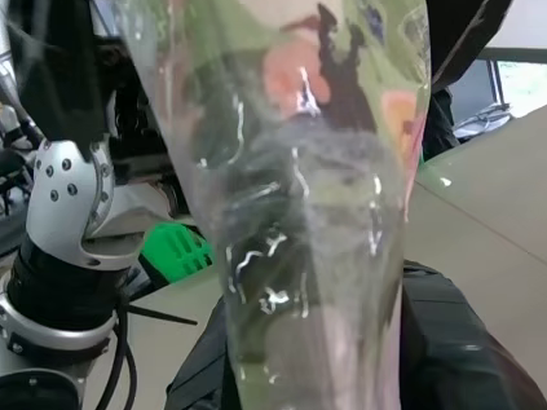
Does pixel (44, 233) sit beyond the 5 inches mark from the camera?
yes
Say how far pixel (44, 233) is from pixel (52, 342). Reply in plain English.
Around 2.4 inches, point to point.
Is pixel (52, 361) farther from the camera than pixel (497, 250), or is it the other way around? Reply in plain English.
Pixel (497, 250), by depth.
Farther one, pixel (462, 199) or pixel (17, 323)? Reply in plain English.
Pixel (462, 199) is farther.
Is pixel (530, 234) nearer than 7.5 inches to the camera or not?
no
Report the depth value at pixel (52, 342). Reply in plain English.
About 10.5 inches.
